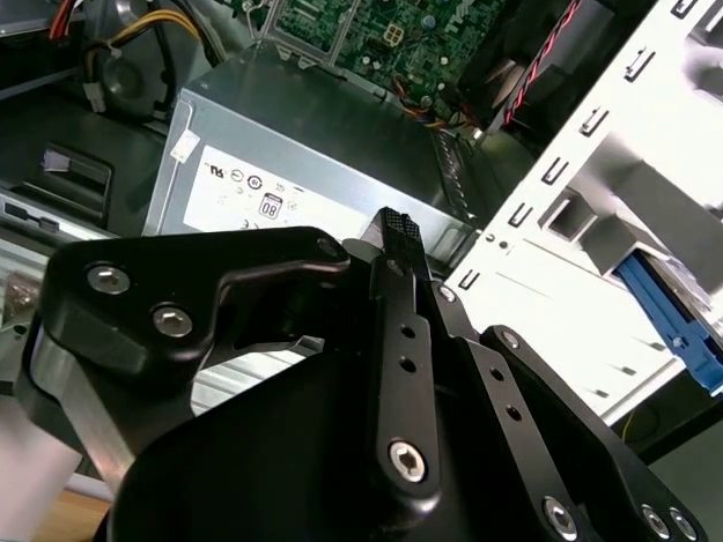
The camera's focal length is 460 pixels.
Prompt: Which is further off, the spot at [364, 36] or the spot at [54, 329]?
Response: The spot at [364, 36]

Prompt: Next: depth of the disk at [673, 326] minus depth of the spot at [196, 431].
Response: 9.0 inches

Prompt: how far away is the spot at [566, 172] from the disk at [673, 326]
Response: 7.1 inches

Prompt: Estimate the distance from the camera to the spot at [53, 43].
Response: 10.8 inches

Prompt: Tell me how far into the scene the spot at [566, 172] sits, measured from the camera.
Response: 7.1 inches

